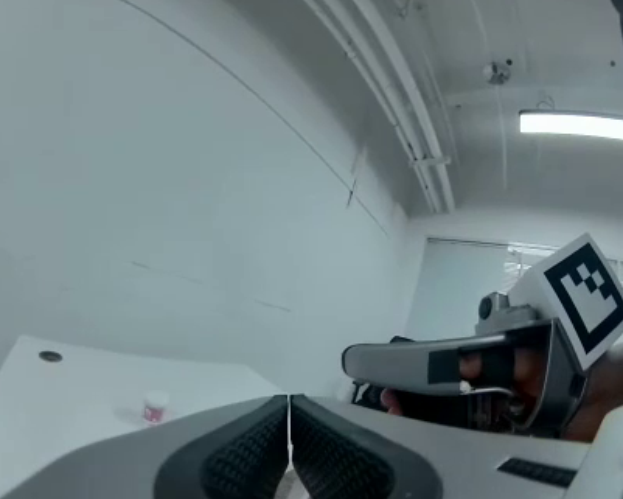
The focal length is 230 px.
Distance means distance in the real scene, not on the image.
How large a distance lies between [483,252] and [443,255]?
45.5cm

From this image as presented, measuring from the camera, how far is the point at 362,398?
194.5 centimetres

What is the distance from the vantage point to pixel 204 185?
101.2cm

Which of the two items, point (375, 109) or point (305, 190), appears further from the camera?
point (375, 109)

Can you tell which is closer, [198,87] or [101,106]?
[101,106]

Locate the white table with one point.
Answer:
(53, 415)

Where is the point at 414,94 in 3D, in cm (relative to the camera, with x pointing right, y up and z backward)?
(72.6, 109.9, -147.6)

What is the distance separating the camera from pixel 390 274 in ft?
8.659

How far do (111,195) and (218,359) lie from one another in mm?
926

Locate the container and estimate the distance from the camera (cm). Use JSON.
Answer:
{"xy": [153, 409], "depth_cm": 33.0}

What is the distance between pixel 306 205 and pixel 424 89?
1.834 m

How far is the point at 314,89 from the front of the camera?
1.571 meters

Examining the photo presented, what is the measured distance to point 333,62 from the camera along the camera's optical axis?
1.744 meters

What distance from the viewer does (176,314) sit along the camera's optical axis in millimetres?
922

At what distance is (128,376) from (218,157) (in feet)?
3.239

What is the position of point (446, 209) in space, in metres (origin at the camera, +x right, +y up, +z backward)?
(1.663, 0.523, -2.738)

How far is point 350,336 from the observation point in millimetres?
2066

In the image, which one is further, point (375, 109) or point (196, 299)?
point (375, 109)

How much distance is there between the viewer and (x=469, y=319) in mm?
2196
